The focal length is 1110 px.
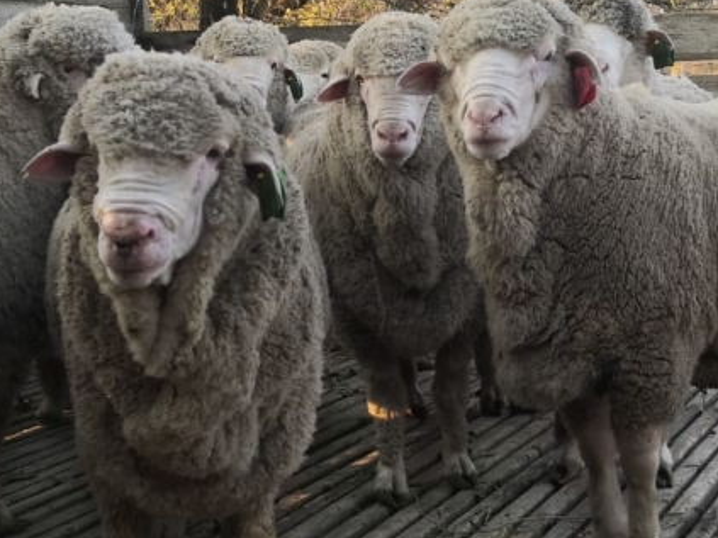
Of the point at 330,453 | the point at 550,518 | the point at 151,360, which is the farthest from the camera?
the point at 330,453

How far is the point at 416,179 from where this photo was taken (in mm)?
4324

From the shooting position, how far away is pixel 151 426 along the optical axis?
279 centimetres

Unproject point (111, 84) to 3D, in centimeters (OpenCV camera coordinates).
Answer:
(-57, -43, 258)

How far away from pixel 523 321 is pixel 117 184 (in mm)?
1456

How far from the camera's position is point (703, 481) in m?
4.55

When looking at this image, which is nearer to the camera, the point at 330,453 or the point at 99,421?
the point at 99,421

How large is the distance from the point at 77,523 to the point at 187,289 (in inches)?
78.4

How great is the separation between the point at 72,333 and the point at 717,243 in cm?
198

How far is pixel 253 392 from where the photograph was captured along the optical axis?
116 inches

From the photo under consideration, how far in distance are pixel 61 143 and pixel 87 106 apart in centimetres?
18

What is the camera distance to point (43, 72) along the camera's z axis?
375cm

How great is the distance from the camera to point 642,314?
334 centimetres

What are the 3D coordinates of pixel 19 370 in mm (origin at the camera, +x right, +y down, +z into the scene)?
(-1107, 332, 3581)

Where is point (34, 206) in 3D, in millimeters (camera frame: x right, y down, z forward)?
(-1070, -206, 3649)

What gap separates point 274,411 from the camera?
3008 mm

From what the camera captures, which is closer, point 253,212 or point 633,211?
point 253,212

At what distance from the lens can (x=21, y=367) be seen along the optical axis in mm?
3590

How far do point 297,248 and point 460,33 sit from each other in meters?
0.90

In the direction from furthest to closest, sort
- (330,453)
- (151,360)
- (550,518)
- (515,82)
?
(330,453) → (550,518) → (515,82) → (151,360)

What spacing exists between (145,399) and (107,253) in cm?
55

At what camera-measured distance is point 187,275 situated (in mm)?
2636

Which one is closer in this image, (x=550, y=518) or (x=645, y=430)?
(x=645, y=430)
